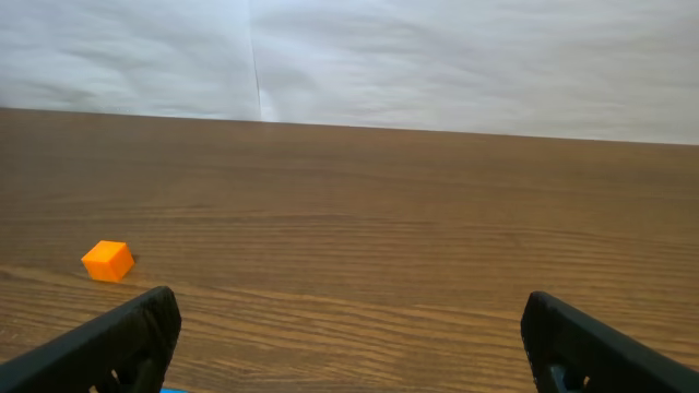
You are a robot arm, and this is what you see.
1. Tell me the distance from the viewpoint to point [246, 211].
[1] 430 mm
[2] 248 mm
1
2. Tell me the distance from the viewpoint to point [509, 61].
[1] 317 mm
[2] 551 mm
2
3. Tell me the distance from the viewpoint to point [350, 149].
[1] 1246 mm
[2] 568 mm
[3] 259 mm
2
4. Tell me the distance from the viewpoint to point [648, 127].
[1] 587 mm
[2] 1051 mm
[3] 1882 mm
1
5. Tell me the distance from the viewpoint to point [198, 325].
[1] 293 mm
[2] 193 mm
1
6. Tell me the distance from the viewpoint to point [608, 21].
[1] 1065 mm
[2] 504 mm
2
